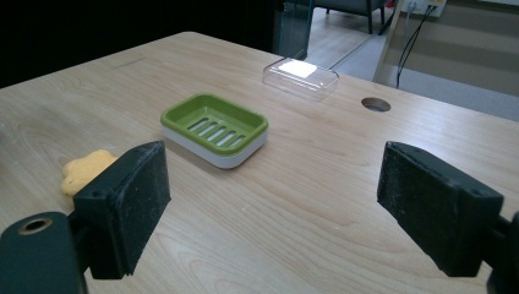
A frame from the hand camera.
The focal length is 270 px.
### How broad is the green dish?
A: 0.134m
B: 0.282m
A

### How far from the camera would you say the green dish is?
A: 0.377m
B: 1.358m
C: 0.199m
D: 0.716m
A

